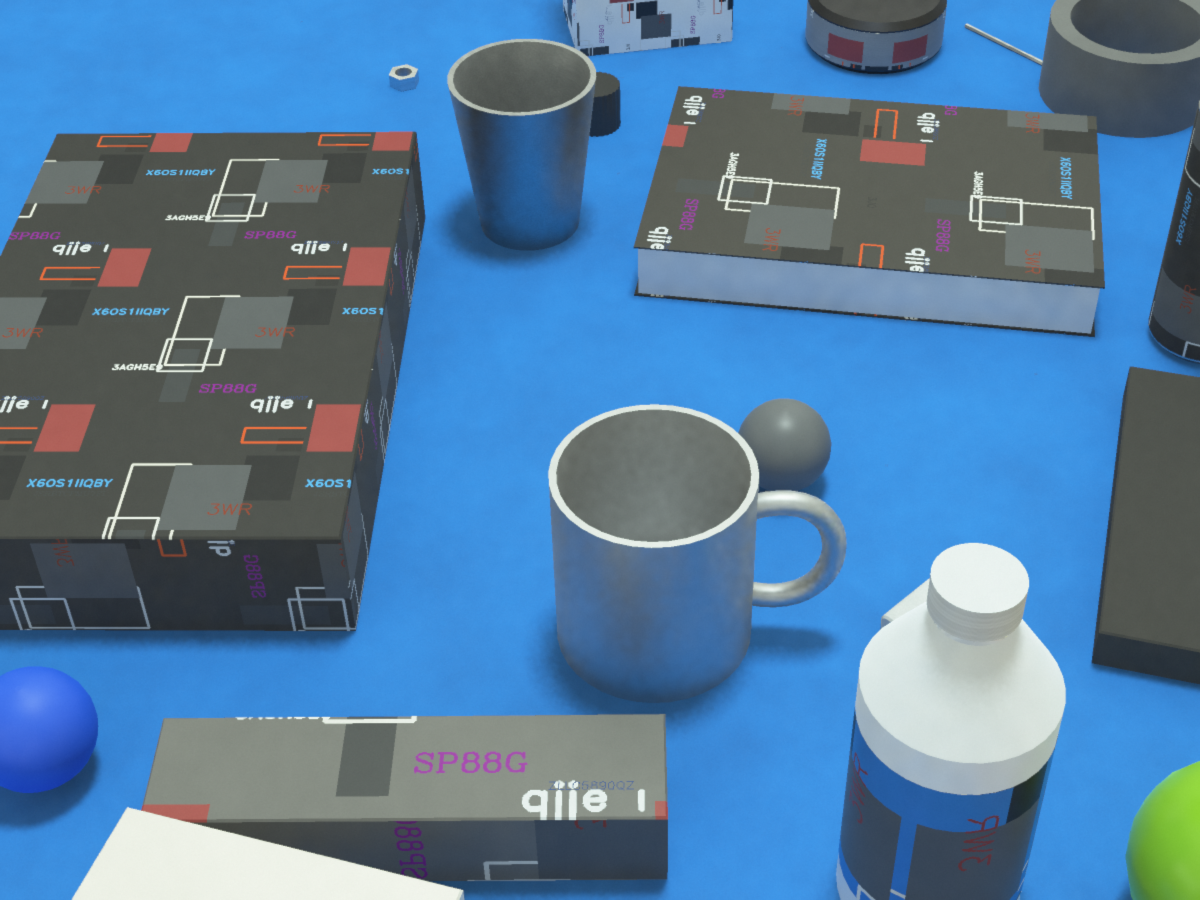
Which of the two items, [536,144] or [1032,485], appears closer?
[1032,485]

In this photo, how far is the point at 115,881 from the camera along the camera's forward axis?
23.88 inches

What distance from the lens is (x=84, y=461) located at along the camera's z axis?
76.0cm

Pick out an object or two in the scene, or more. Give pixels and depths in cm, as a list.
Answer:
- ball (787, 443): 78.9 cm
- nut (404, 78): 108.4 cm

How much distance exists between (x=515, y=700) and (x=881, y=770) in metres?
0.19

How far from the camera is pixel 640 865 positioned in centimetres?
65.8

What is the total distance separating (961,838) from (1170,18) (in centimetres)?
65.1

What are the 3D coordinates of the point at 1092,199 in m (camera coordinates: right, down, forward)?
(0.257, -0.131, 0.933)

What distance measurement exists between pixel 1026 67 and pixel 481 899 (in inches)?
26.14

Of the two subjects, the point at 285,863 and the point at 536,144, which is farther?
the point at 536,144

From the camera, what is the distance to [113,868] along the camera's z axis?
0.61m

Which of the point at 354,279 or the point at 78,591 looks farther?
the point at 354,279

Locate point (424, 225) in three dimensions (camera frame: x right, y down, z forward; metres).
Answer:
(-0.096, -0.123, 0.983)

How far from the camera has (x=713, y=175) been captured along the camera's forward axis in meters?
0.96

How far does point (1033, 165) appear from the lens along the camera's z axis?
0.96 meters

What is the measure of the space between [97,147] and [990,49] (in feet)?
1.78

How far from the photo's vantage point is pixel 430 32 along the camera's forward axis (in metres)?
1.14

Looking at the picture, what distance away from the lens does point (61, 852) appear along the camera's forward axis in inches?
26.76
